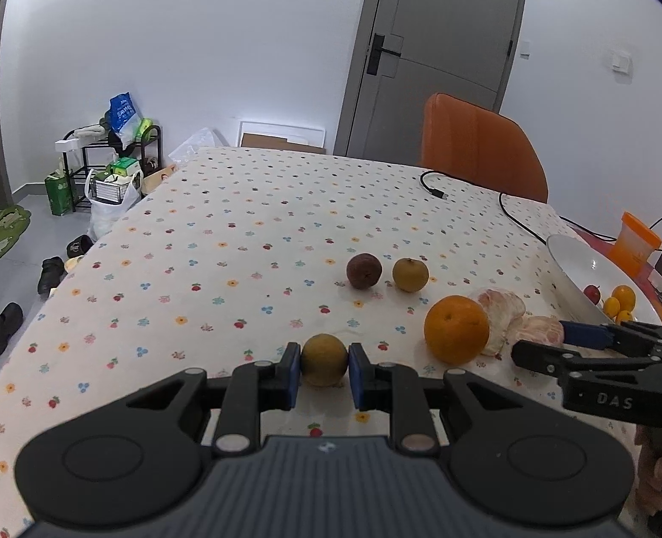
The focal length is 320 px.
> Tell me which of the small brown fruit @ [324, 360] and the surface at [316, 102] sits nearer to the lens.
the small brown fruit @ [324, 360]
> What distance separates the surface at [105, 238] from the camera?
0.225m
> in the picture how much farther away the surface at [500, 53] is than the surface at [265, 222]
1.007m
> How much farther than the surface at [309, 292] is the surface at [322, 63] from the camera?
1.164m
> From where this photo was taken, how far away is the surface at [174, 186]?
0.322m
